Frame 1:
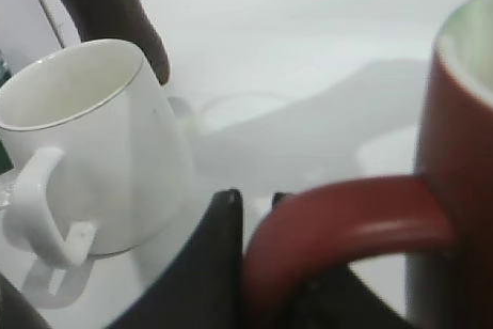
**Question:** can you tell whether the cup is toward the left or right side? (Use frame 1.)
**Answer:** right

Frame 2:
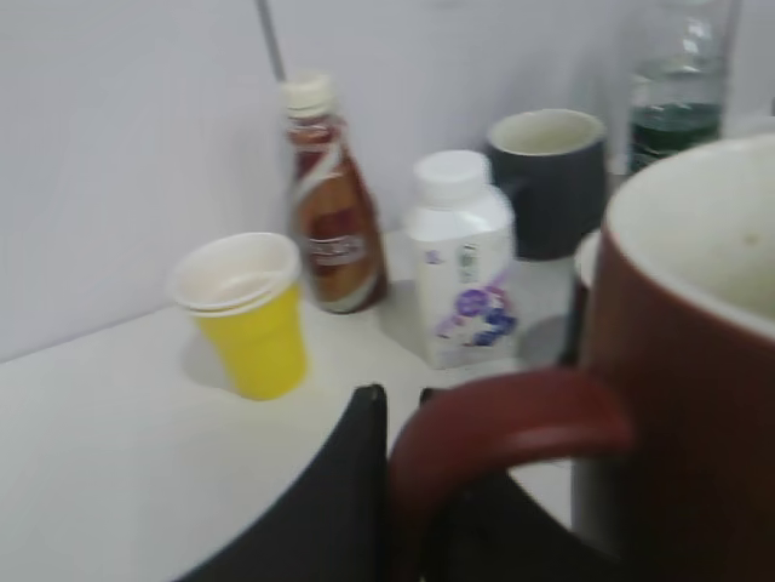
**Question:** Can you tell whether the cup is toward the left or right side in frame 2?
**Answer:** left

